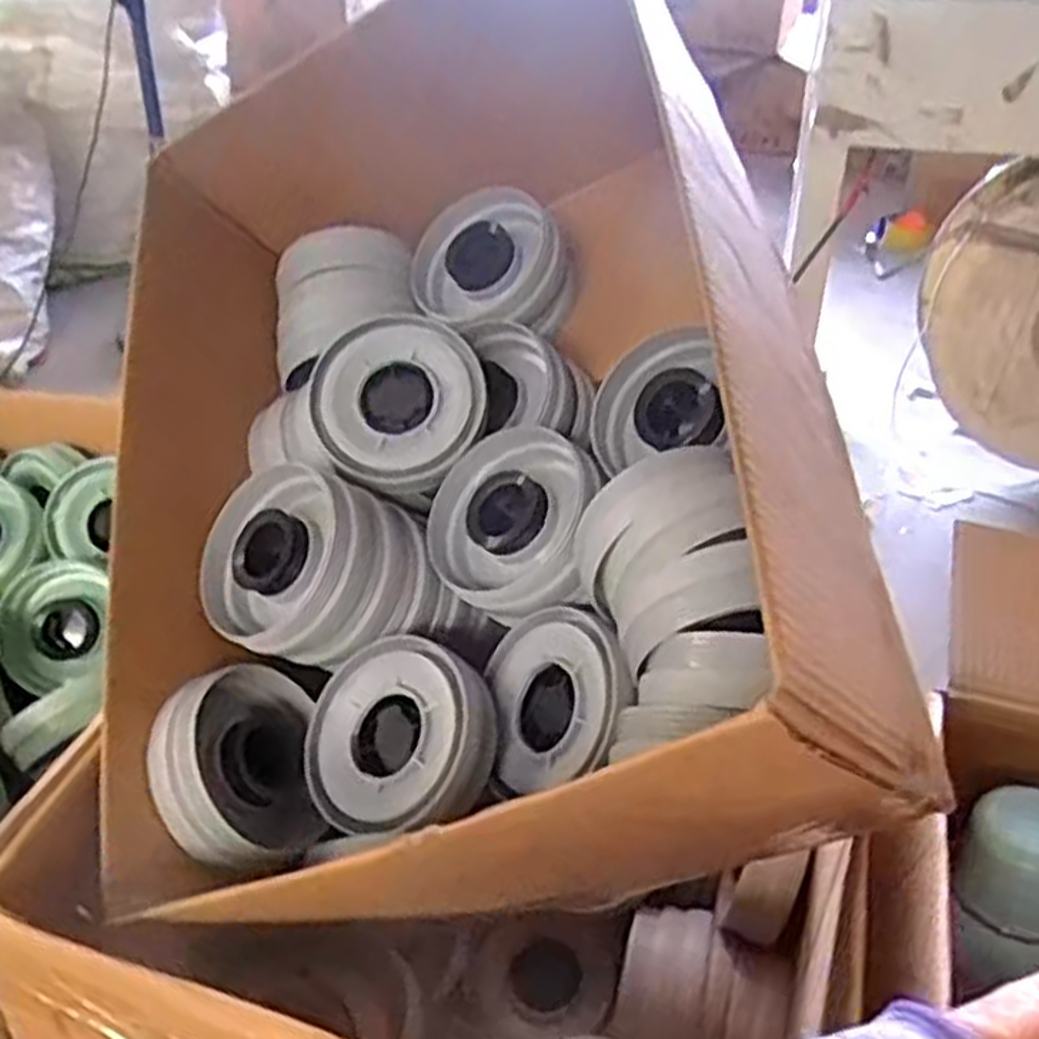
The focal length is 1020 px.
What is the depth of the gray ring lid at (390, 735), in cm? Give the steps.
Edges: (401, 635), (401, 832)
Actual size ≈ 13.5 cm
Size in the image = 832 − 635 = 197 px
Distance from the camera = focal length × actual size / size in the image = 1020 × 13.5 / 197 = 69.9 cm
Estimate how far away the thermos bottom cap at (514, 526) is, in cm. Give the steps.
Edges: (513, 427), (513, 624)
Actual size ≈ 14.3 cm
Size in the image = 624 − 427 = 197 px
Distance from the camera = focal length × actual size / size in the image = 1020 × 14.3 / 197 = 74.0 cm
